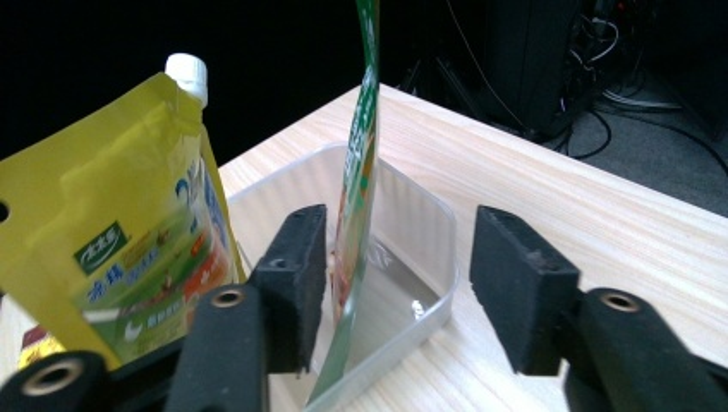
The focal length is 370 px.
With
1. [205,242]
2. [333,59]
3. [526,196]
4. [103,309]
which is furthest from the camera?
[333,59]

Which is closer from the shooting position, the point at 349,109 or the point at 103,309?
the point at 103,309

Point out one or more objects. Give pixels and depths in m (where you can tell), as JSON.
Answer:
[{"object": "tub", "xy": [435, 249], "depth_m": 0.266}, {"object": "yellow pouch", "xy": [129, 232], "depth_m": 0.133}, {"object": "green packet", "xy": [357, 198]}]

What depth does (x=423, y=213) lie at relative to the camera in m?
0.255

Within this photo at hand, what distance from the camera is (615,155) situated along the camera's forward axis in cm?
129.6

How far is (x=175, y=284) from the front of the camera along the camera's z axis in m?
0.161

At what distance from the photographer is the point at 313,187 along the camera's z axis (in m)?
0.308

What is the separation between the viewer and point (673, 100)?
1.310 metres

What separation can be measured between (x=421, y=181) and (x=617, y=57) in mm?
1420

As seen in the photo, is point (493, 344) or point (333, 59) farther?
point (333, 59)

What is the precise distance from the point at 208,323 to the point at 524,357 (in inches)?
2.41

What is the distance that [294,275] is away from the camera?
6.9cm

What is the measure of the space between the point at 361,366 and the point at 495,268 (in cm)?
14.9

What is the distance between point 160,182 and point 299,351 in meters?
0.106

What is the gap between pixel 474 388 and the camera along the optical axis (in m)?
0.238

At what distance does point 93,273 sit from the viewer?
121 millimetres

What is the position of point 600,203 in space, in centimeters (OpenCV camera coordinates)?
(20.5, -0.2, 32.2)

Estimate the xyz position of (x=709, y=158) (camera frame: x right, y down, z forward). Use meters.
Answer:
(1.125, -0.154, 1.205)
